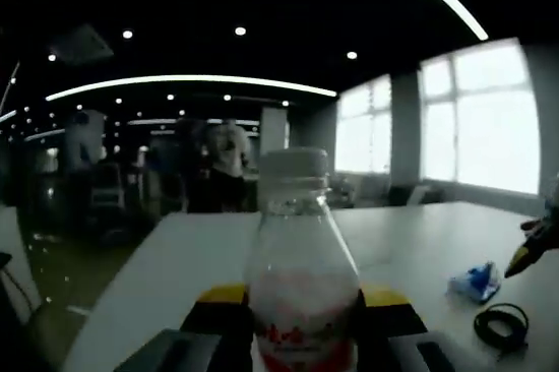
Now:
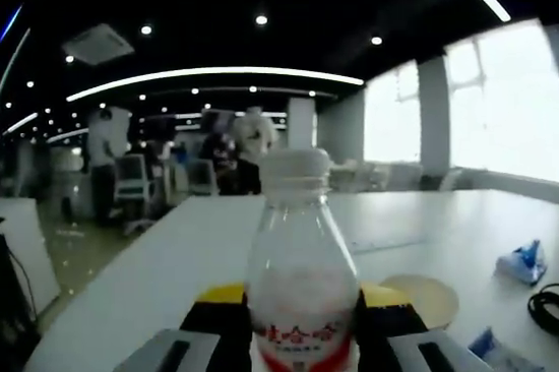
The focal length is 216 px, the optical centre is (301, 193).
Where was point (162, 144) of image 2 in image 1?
[136, 151]
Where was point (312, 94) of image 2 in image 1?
[285, 103]
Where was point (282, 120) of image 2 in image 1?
[254, 128]
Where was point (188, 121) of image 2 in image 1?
[162, 126]
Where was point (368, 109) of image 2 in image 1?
[340, 120]
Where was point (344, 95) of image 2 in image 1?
[316, 106]
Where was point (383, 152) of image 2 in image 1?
[354, 163]
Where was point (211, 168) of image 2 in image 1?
[185, 176]
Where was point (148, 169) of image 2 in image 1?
[124, 177]
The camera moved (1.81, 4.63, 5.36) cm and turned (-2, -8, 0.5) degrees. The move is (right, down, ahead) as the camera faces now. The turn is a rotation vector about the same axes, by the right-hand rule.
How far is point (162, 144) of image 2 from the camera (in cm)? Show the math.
In image 1: (136, 151)
Lens distortion: too large to triangulate
Estimated depth ≈ 271.3 cm
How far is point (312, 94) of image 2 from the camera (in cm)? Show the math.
In image 1: (285, 103)
Lens distortion: too large to triangulate
Estimated depth ≈ 527.4 cm
